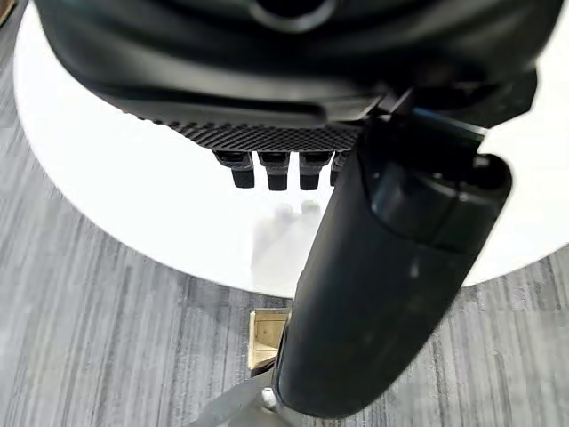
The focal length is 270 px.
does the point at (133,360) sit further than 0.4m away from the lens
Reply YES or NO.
YES

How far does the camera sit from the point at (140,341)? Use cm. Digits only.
75.0

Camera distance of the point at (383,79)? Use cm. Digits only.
4.9

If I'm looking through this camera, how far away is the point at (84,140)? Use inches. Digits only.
11.0

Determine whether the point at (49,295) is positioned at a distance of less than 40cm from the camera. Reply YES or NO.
NO

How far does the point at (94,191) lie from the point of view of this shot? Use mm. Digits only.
262

